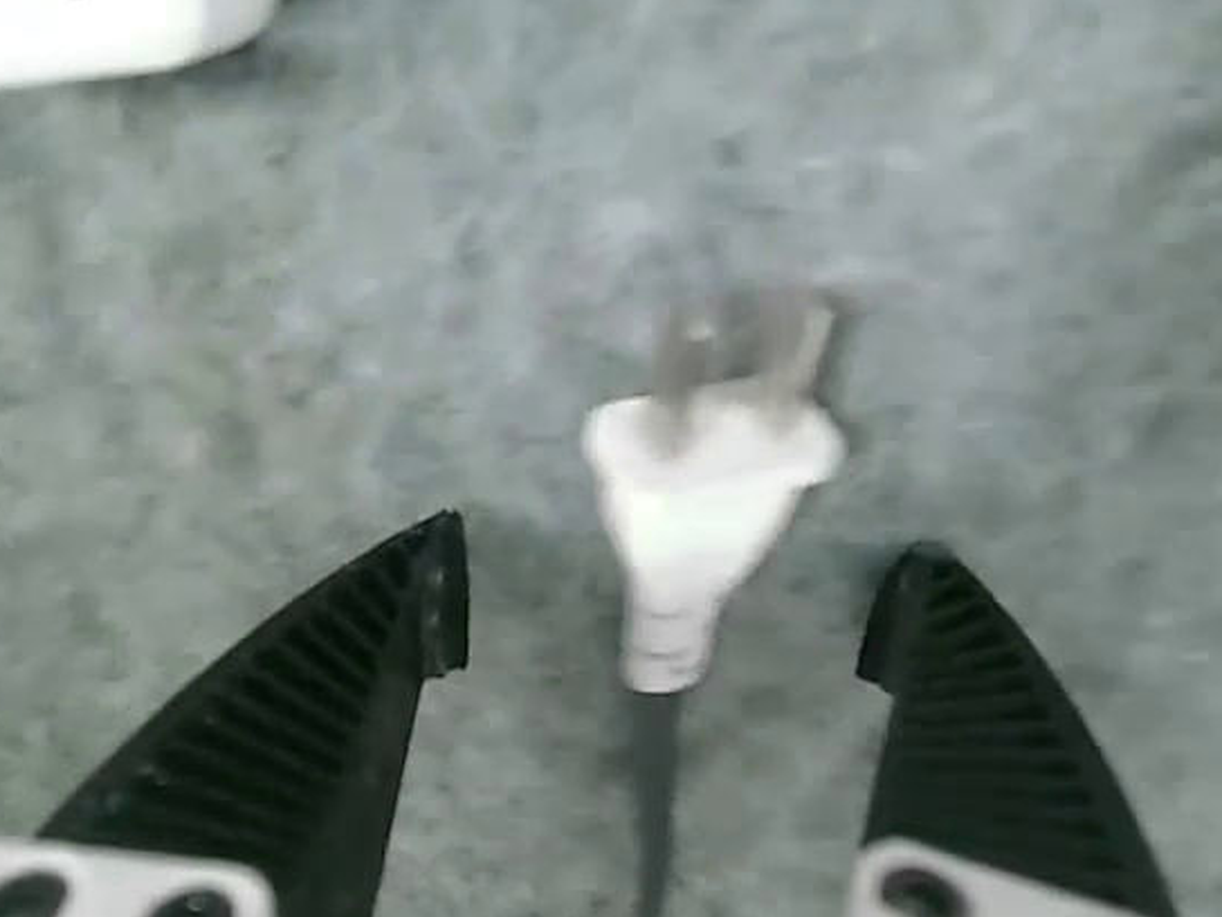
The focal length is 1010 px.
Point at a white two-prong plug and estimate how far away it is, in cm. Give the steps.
Pixel: (701, 466)
Edges: (603, 519), (820, 481)
Apparent size = √((820 - 603)² + (519 - 481)²) = 220 px
Real size ≈ 2.5 cm
Distance = focal length · real size / apparent size = 1010 · 2.5 / 220 = 11.5 cm
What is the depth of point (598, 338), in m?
0.108
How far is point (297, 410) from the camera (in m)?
0.115
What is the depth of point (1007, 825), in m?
0.081
